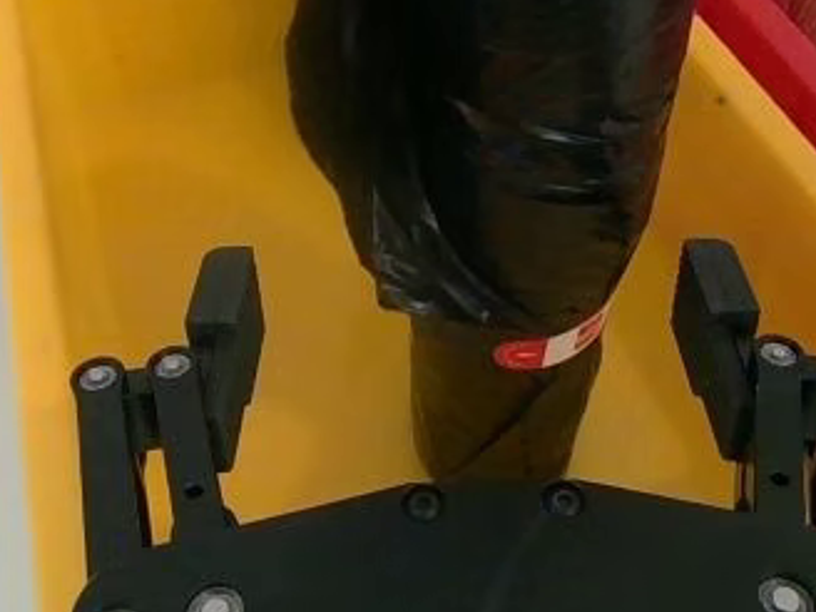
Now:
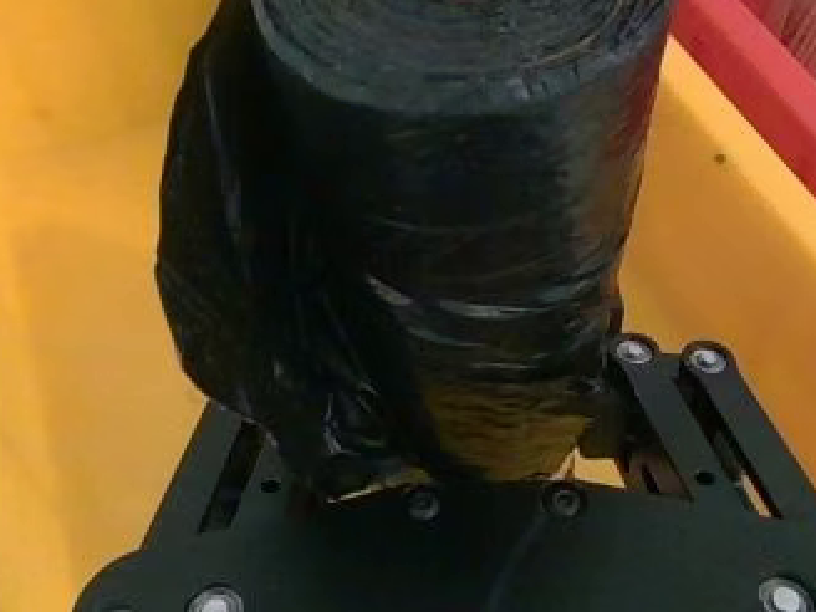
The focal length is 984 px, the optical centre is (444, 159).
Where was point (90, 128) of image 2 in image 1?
[158, 76]
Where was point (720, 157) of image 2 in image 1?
[721, 99]
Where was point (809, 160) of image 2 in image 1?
[800, 107]
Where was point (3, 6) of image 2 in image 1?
out of view
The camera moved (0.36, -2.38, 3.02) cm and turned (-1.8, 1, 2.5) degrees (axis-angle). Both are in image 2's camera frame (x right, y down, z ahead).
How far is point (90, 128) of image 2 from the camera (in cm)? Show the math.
In image 1: (158, 76)
Lens distortion: small
With the camera's turn undone = (158, 76) rotated by (1.8, -1, -2.5) degrees = (134, 57)
Disparity in y = 57 - 128 = -71 px
Pixels from centre = 57 - 159 = -102 px
Depth = (focal length × move down - pixels from centre × move ahead) / disparity = (984 × (-2.38) - (-102) × 3.02) / (-71) = (-2341.92 - (-308.04)) / (-71) = -2033.88 / (-71) = 28.6 cm
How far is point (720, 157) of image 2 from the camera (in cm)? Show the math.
In image 1: (721, 99)
Lens distortion: small
With the camera's turn undone = (721, 99) rotated by (1.8, -1, -2.5) degrees = (700, 57)
Disparity in y = 57 - 157 = -100 px
Pixels from centre = 57 - 159 = -102 px
Depth = (focal length × move down - pixels from centre × move ahead) / disparity = (984 × (-2.38) - (-102) × 3.02) / (-100) = (-2341.92 - (-308.04)) / (-100) = -2033.88 / (-100) = 20.3 cm
